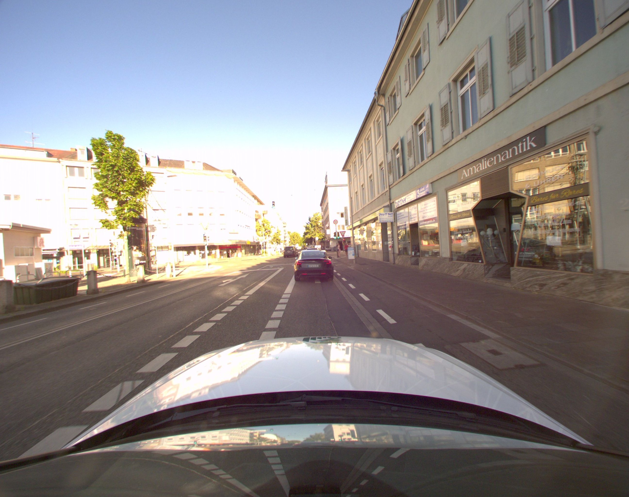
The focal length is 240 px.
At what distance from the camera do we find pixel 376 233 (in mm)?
18682

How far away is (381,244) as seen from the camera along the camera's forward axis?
17519 mm

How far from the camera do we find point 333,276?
10.7 metres

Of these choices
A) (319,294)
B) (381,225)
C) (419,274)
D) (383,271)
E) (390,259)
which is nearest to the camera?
(319,294)

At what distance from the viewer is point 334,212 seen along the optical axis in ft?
190

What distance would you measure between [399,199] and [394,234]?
7.90 feet

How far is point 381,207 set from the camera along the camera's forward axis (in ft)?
55.9

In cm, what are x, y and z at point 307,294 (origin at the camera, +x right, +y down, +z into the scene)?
(-37, 156, 775)

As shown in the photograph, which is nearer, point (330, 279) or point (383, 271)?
point (330, 279)

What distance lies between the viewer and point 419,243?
1451 cm

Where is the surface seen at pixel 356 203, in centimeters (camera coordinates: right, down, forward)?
(411, -472, 2605)

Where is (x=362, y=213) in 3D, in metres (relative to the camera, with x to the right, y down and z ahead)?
(4.26, -3.23, 23.24)

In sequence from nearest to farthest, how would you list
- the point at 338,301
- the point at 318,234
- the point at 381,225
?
1. the point at 338,301
2. the point at 381,225
3. the point at 318,234

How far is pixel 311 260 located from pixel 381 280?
3.07 metres

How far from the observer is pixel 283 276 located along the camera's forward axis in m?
13.3

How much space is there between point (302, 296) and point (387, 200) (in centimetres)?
1074

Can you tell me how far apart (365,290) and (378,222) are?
1103 centimetres

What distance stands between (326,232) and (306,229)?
1251 centimetres

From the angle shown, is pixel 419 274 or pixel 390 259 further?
pixel 390 259

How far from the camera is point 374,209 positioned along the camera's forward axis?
61.7 feet

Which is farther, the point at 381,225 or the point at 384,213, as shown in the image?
the point at 381,225

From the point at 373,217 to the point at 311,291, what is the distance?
36.2 feet

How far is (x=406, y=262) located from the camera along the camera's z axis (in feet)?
43.6
